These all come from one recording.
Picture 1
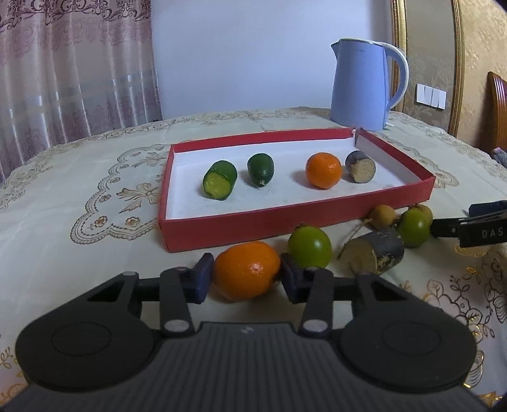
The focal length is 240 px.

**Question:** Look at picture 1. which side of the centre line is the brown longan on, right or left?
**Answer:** right

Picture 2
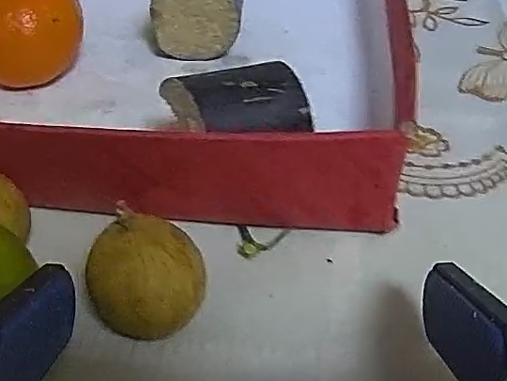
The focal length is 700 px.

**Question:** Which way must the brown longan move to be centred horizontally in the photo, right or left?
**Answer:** right

